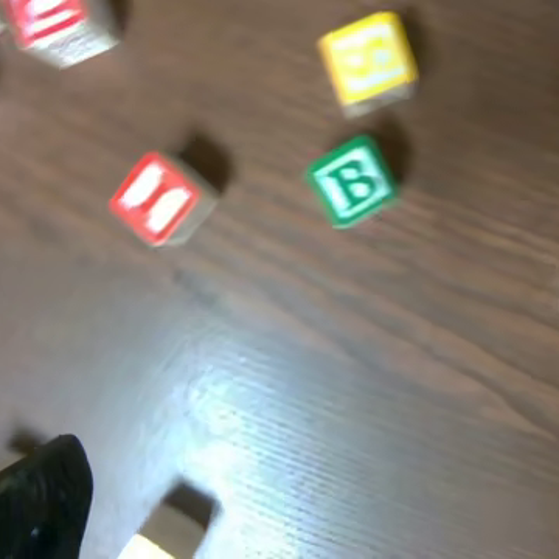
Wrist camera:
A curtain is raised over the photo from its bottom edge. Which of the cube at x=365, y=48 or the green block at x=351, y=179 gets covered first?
the green block
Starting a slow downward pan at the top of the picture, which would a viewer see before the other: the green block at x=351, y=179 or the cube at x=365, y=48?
the cube
